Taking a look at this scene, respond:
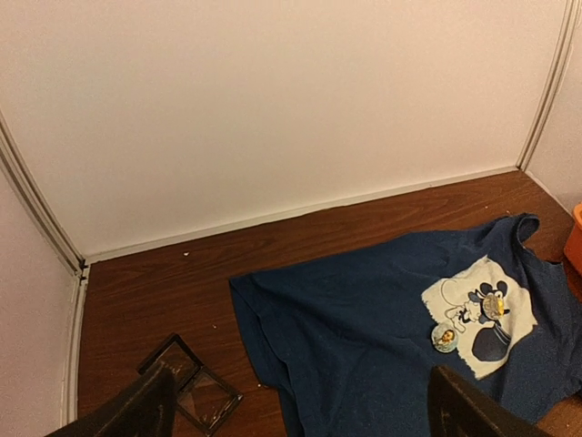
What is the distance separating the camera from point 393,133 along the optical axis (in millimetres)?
560

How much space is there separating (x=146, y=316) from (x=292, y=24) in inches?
19.32

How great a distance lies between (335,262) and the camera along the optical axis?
497 millimetres

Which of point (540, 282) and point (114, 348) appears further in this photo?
point (540, 282)

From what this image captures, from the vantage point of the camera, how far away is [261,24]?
36.6cm

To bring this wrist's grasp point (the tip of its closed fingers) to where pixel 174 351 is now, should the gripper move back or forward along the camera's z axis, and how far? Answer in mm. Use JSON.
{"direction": "forward", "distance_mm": 245}

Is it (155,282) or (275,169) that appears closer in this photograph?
(155,282)

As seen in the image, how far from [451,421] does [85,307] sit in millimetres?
551

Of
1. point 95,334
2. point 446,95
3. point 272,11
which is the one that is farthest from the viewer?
point 446,95

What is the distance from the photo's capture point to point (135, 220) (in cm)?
51.4

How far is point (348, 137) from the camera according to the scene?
539 millimetres

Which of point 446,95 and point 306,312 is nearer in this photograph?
point 306,312

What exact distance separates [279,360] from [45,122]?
1.622 feet

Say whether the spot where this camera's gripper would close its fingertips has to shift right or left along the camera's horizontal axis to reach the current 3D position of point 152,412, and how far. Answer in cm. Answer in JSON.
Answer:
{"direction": "left", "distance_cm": 4.7}

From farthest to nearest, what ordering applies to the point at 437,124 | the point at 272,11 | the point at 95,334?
1. the point at 437,124
2. the point at 95,334
3. the point at 272,11

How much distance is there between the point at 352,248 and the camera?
524 mm

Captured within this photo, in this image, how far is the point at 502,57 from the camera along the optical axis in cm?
49.9

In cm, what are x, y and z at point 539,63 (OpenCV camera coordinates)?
(60.7, -41.3, 52.9)

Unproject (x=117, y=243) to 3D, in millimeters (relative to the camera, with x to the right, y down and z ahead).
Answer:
(-355, 31, 530)

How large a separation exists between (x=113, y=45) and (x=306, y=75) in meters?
0.294

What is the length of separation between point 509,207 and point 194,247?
0.691 m

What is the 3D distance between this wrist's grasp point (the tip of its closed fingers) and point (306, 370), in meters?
0.302

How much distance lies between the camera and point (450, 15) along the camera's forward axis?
0.417 m

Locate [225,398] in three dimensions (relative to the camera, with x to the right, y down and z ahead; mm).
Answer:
(-93, 215, 339)

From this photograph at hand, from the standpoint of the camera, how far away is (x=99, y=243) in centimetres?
51.7

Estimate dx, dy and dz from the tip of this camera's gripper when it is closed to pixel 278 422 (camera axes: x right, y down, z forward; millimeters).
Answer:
(-25, 184, 227)

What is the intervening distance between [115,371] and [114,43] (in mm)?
461
